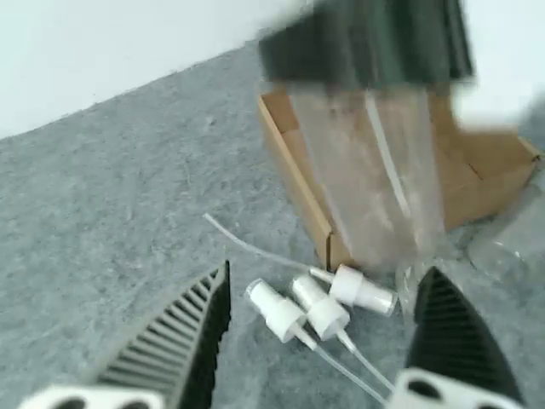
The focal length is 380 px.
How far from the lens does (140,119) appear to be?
44.6cm

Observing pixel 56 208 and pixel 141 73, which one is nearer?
pixel 56 208

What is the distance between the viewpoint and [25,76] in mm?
470

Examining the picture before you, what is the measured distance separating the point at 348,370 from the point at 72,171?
1.120ft

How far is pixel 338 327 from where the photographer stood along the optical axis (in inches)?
9.55

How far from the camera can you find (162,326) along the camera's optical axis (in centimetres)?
9.4

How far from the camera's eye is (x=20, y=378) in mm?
277

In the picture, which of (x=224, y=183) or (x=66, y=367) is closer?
(x=66, y=367)

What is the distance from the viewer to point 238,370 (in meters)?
0.249

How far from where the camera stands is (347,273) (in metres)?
0.253

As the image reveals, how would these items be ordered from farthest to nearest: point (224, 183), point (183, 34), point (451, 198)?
point (183, 34) → point (224, 183) → point (451, 198)

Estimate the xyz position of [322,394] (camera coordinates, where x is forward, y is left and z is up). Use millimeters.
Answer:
(237, -30, -114)

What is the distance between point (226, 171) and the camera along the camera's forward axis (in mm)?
379

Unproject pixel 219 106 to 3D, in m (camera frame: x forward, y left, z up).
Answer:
(0.444, 0.062, 0.118)

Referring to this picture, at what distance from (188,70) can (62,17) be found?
150mm

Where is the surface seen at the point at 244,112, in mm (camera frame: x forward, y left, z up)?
(430, 31, 107)

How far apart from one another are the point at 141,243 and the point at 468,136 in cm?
30.5

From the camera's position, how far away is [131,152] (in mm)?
415

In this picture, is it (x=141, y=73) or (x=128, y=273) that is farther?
(x=141, y=73)

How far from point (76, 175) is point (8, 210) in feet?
0.238

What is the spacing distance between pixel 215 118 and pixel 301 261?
21.0cm

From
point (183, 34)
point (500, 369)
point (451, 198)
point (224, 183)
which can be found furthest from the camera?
point (183, 34)

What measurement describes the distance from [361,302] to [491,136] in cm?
18.1
